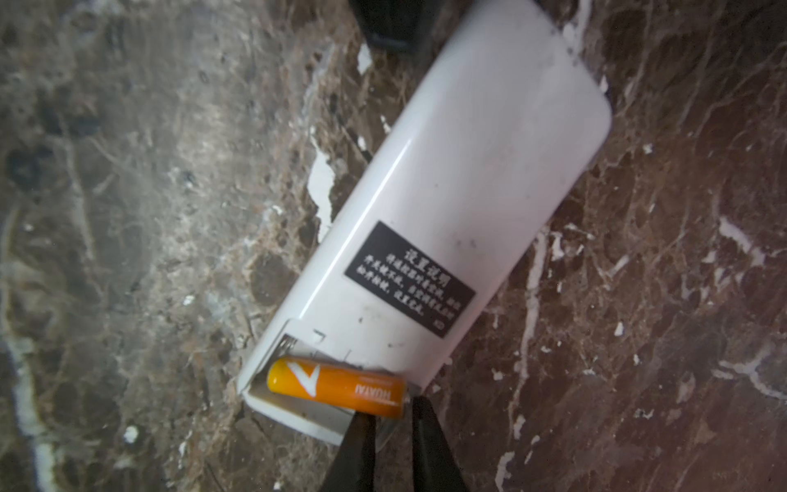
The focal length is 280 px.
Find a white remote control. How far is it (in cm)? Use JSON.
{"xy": [460, 178], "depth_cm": 7.5}
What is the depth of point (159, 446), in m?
0.095
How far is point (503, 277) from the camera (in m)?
0.085
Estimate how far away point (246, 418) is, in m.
0.099
